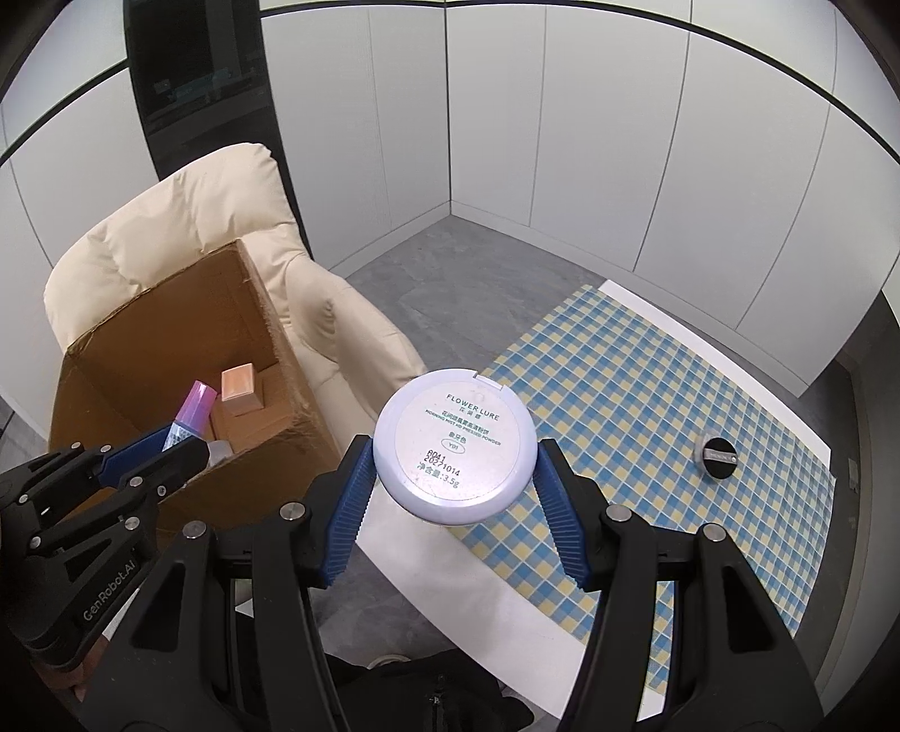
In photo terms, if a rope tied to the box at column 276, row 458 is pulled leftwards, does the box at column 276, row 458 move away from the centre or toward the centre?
away from the centre
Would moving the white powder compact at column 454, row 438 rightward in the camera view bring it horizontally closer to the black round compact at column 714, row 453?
yes
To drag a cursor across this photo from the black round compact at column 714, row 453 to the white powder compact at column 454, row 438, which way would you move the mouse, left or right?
left
